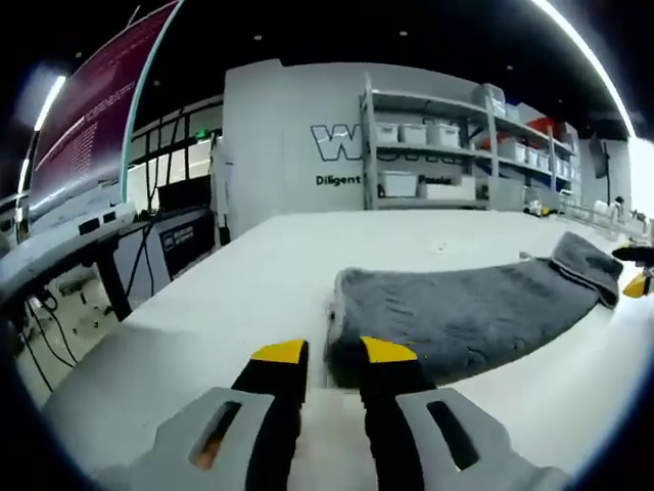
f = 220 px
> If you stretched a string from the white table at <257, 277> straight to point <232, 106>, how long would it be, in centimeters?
273.3 centimeters
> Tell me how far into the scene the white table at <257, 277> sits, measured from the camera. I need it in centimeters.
31.5 centimeters
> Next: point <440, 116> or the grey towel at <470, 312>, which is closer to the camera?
The grey towel at <470, 312>
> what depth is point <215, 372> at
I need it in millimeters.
133 millimeters
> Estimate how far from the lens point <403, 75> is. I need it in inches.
84.8 inches
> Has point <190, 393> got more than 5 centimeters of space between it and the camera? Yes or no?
Yes
